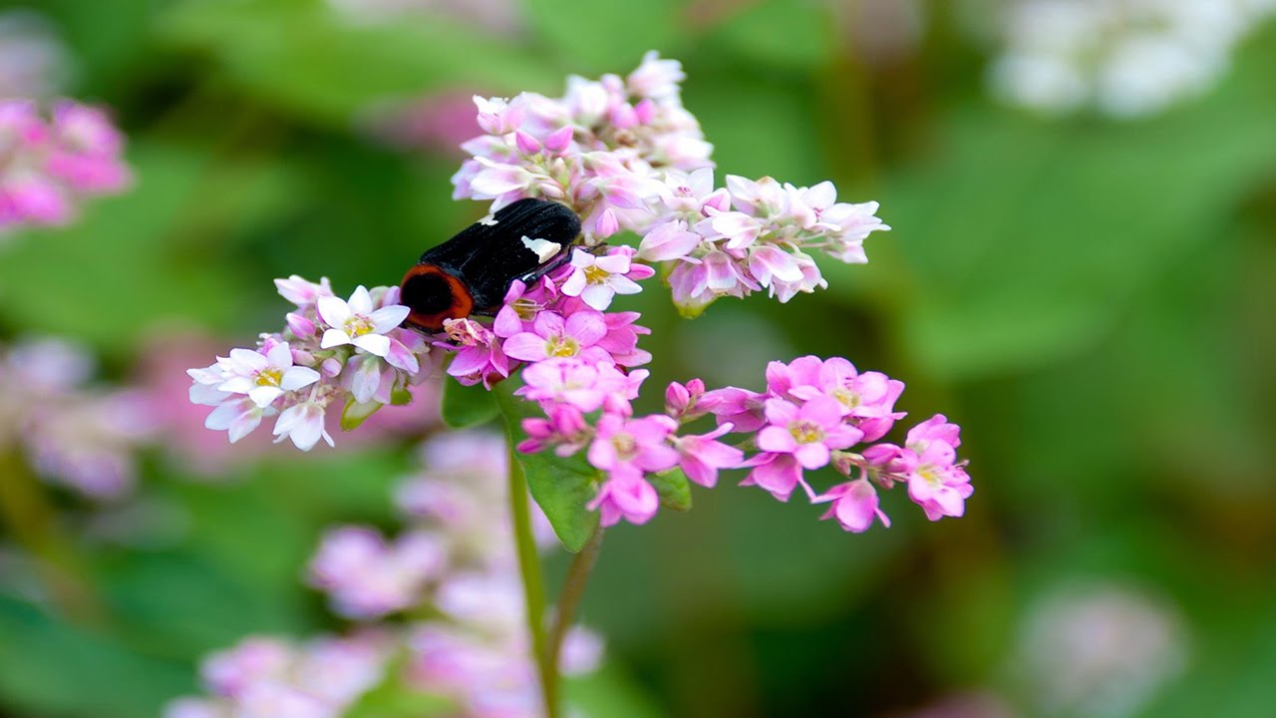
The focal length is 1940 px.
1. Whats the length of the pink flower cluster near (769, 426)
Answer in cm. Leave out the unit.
3.0
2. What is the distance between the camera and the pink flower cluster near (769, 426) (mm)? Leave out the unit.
133
